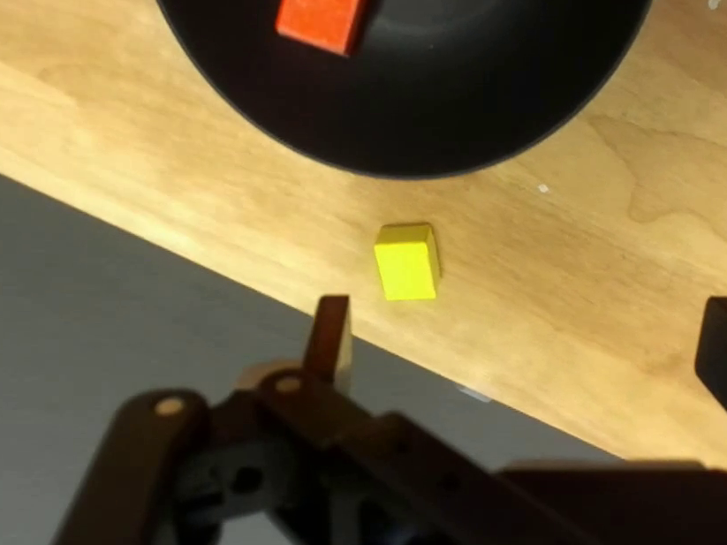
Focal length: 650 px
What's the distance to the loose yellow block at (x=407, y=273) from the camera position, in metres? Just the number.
0.338

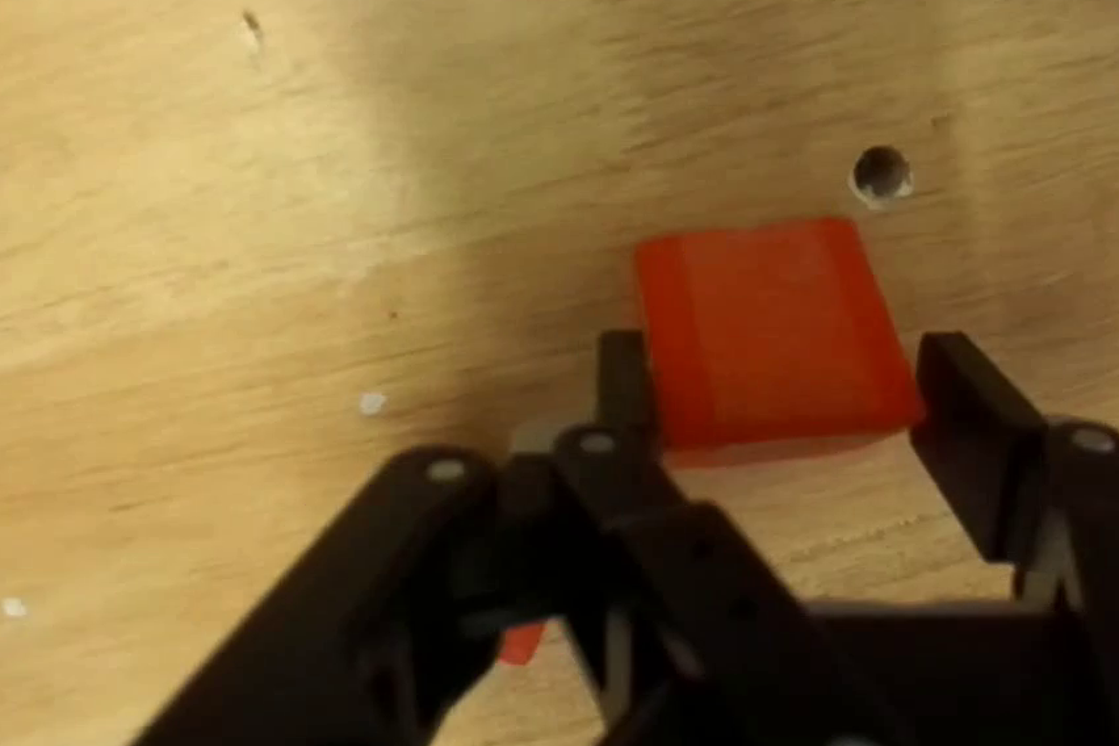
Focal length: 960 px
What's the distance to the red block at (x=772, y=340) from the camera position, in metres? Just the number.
0.153

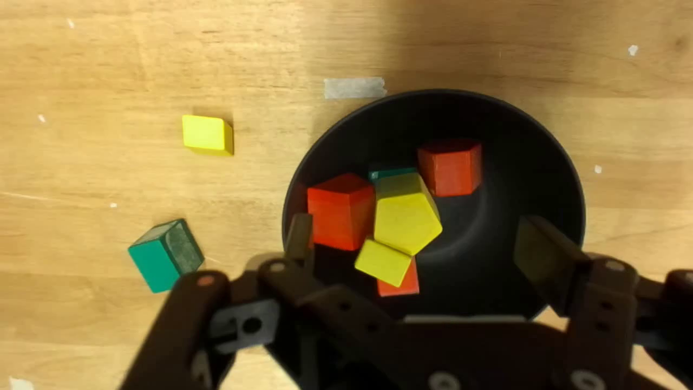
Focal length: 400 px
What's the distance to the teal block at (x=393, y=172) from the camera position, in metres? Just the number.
0.250

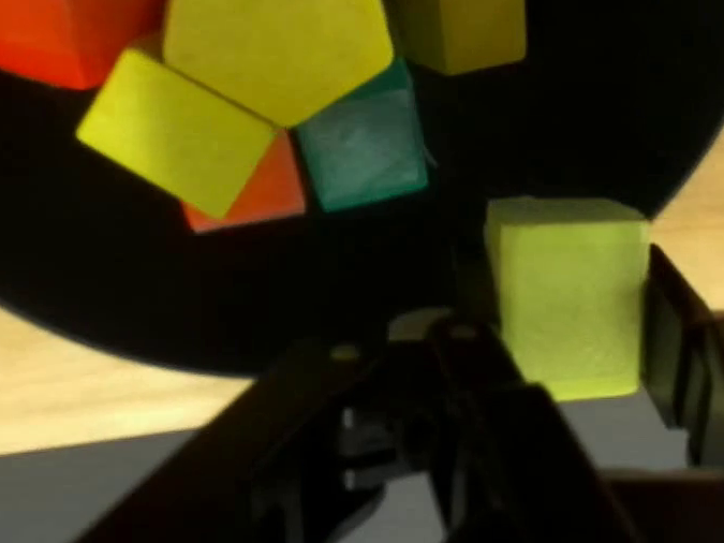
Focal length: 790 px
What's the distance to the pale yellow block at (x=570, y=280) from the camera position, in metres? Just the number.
0.152

